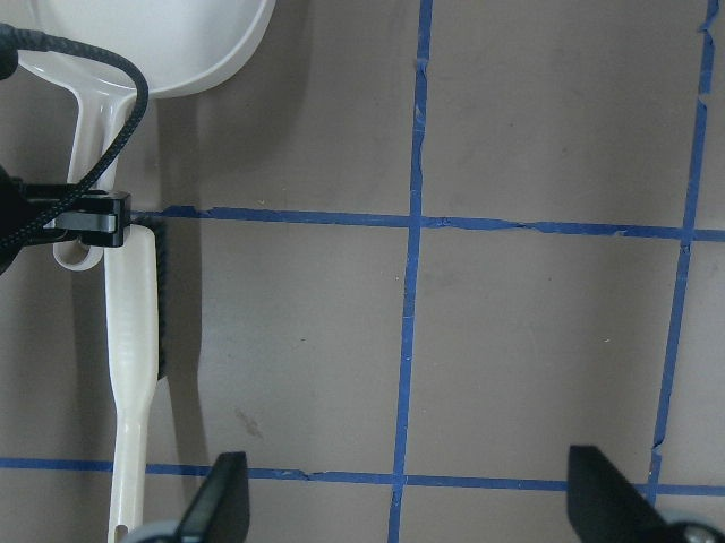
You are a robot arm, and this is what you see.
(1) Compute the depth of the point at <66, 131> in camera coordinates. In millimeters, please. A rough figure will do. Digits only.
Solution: 447
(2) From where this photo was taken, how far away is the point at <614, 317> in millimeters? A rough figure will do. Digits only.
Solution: 469
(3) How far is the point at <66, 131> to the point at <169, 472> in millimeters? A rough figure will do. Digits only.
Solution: 317
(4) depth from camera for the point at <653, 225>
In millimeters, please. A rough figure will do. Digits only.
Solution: 458
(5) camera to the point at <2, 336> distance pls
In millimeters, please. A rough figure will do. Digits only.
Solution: 472
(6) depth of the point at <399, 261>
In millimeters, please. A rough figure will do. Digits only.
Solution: 462
